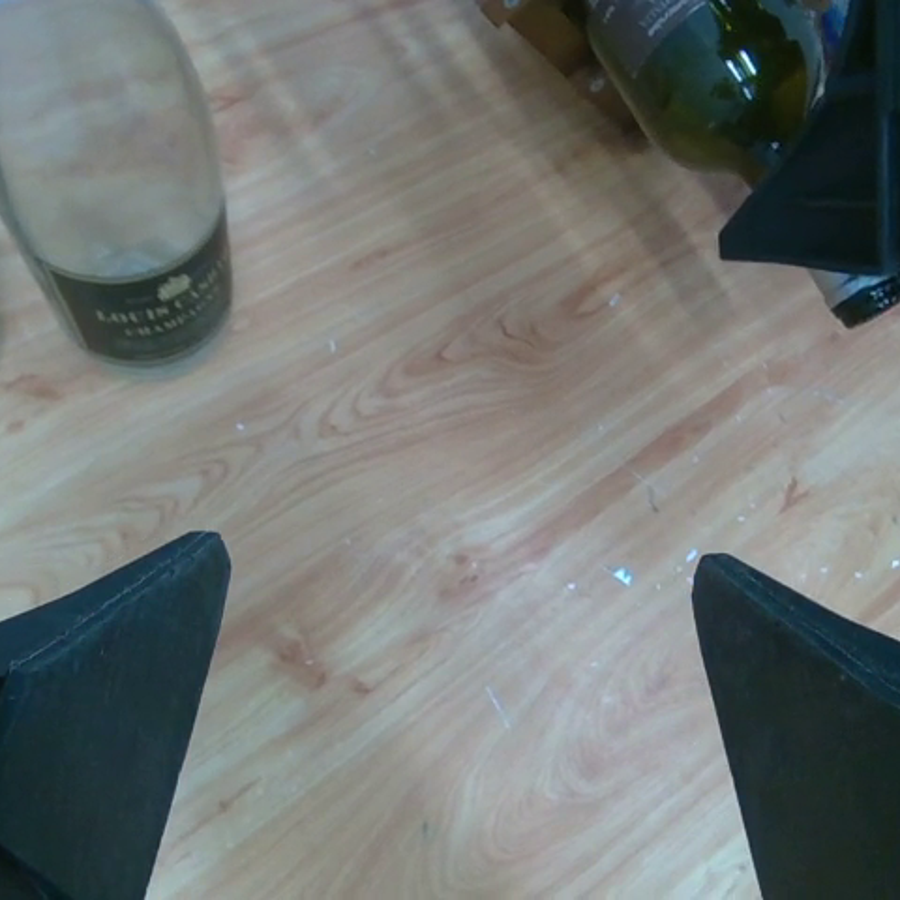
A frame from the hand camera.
### Pushing the wine bottle at column 713, row 64 in a straight line until it touches the labelled bottle at column 85, row 102: which way does the wine bottle at column 713, row 64 travel in the camera's view, right or left?
left

### Reading the picture like a line of English text, which of the wine bottle at column 713, row 64 or the labelled bottle at column 85, row 102 would you reach first?
the labelled bottle

